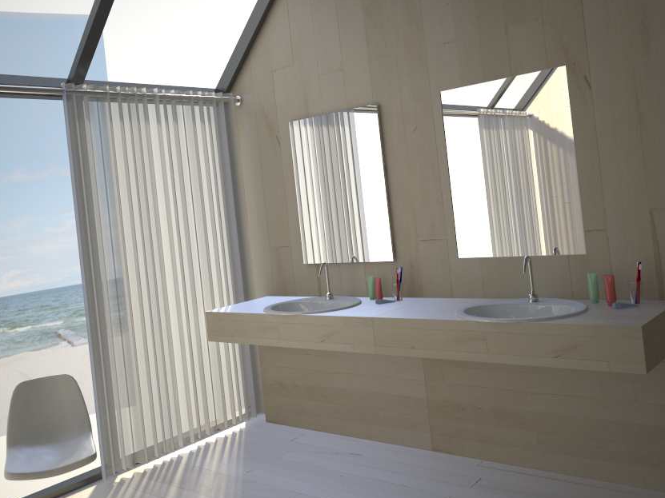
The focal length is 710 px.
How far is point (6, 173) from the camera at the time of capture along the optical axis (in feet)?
42.4

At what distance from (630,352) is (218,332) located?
2.27 meters

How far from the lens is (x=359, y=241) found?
4.04m

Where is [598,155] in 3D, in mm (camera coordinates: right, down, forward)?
(1183, -418, 3181)

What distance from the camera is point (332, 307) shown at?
401cm

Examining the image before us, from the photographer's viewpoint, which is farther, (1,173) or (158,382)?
(1,173)

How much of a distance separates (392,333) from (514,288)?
0.66m

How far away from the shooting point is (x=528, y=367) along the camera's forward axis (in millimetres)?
3379

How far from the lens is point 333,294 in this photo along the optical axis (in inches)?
167

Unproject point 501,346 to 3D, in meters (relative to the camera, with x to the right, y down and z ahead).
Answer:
(0.70, 0.40, 3.01)

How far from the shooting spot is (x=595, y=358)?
277 centimetres

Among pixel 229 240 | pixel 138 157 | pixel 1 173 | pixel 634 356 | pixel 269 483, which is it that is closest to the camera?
pixel 634 356

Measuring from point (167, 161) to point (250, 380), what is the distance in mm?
1479

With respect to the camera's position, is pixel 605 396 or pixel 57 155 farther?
pixel 57 155

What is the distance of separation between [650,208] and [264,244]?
7.61 feet

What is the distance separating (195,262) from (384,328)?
55.0 inches

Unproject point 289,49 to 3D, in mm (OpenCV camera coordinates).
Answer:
(-261, -1209, 4220)

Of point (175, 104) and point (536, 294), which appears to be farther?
point (175, 104)

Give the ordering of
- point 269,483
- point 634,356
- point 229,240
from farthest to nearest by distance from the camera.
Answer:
point 229,240
point 269,483
point 634,356

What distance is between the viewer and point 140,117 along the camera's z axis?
3.97 meters

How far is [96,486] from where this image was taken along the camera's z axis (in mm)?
3724

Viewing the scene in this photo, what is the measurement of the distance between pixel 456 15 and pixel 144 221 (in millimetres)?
2020

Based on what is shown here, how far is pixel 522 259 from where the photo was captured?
11.4 feet
